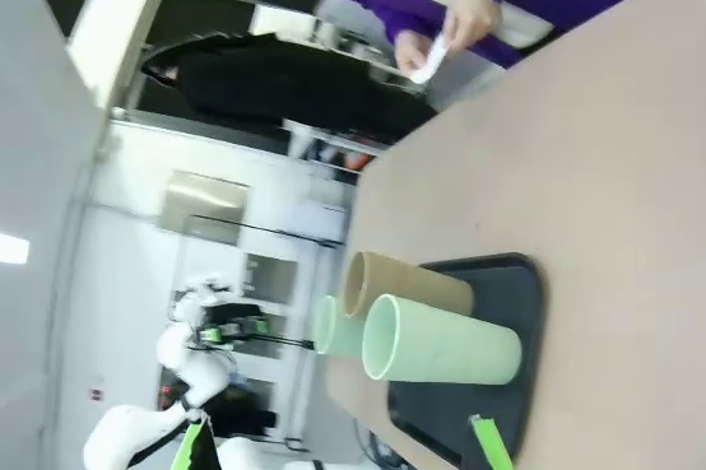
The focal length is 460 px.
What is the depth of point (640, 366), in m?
0.323
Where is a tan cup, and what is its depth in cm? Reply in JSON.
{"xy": [375, 274], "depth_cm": 53.7}
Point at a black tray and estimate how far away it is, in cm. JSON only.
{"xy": [432, 412], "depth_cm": 63.7}
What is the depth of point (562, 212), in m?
0.448
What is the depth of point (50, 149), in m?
2.809
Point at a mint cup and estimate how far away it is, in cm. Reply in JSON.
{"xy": [414, 341], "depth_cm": 42.9}
